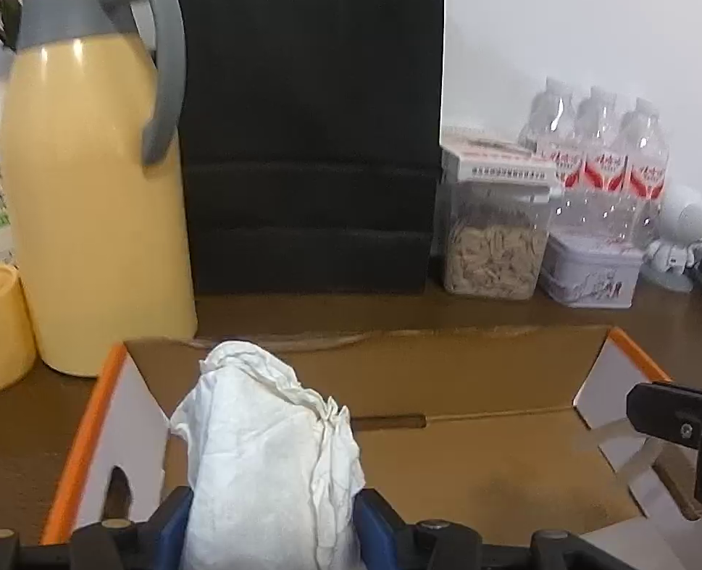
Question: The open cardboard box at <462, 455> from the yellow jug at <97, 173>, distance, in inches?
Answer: My estimate is 11.8 in.

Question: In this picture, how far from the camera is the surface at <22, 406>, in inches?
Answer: Close to 13.4 in.

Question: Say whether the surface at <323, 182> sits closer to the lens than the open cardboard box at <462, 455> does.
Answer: No

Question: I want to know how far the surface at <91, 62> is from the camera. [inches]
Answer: The camera is 12.2 in from the surface at <91, 62>.

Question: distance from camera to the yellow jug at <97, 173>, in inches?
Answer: The depth is 12.9 in.

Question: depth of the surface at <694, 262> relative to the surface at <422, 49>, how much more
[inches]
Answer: Something like 7.9 in.

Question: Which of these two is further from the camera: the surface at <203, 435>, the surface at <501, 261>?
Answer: I think the surface at <501, 261>.

